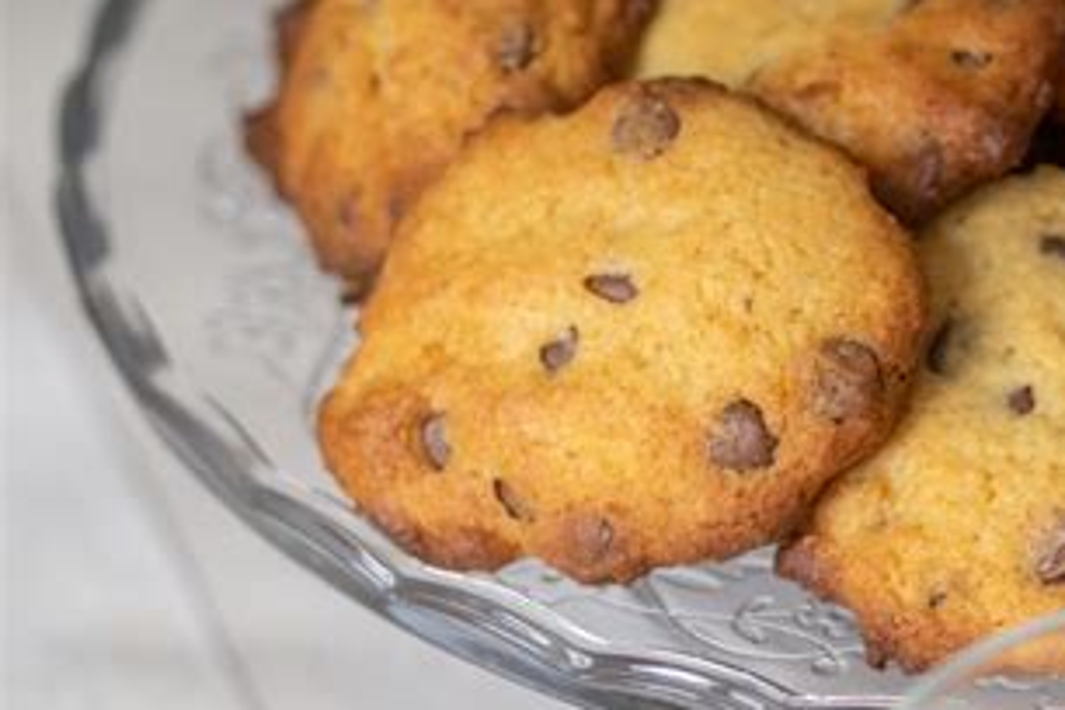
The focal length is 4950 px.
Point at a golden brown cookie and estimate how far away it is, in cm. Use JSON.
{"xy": [628, 339], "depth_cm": 61.5}
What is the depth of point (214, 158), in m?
0.764
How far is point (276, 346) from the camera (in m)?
0.698
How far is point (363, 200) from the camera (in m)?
0.686
